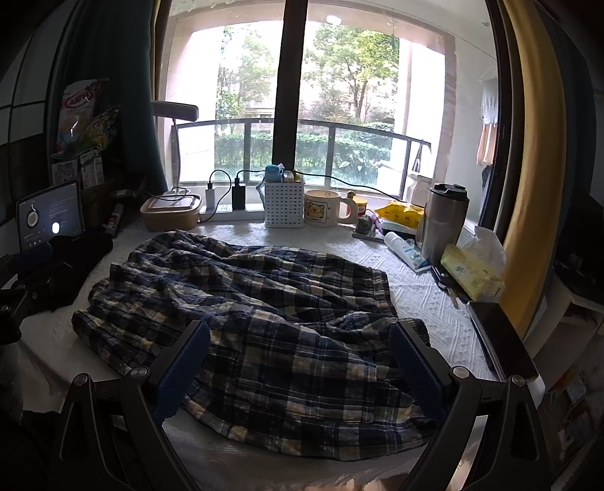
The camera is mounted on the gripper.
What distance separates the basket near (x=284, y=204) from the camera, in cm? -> I'd estimate 54.1 centimetres.
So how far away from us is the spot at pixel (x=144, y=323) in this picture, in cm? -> Depth: 22.2 centimetres.
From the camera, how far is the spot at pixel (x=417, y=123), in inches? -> It's about 73.3 inches away.
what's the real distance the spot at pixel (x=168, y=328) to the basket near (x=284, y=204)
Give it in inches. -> roughly 15.6 inches
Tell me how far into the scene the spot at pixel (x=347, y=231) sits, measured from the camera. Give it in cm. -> Looks like 56.3 centimetres.
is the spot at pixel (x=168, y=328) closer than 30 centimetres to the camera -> Yes
